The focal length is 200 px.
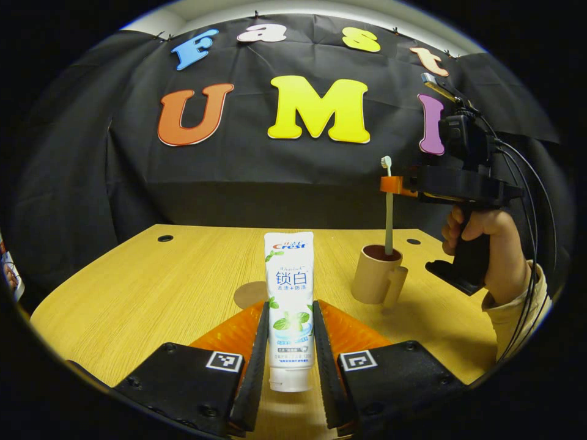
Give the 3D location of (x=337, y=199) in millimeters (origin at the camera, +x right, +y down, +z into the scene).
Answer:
(150, -80, 657)

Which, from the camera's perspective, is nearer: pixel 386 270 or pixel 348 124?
pixel 386 270

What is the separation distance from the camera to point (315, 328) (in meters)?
0.101

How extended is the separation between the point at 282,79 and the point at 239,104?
0.188 meters

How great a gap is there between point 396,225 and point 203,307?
726mm

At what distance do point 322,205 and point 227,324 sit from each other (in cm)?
59.2

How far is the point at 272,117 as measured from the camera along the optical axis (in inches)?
22.48

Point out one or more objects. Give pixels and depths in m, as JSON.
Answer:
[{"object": "coaster", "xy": [251, 294], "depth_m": 0.318}, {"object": "tube", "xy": [289, 305], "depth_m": 0.118}, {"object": "cup", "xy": [377, 274], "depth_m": 0.280}, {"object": "desk", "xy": [148, 287], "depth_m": 0.284}]

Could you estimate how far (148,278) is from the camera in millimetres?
311

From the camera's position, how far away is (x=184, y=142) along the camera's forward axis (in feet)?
1.797

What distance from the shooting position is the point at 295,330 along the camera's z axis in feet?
0.357

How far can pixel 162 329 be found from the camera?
0.196m

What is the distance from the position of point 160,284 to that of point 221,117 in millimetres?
597

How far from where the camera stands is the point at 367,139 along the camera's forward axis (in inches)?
23.63

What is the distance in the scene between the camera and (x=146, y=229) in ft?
2.066

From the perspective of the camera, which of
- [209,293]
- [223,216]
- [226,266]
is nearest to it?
[209,293]

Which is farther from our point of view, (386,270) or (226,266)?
(226,266)

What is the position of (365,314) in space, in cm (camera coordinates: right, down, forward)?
(12.1, 17.9, 27.8)
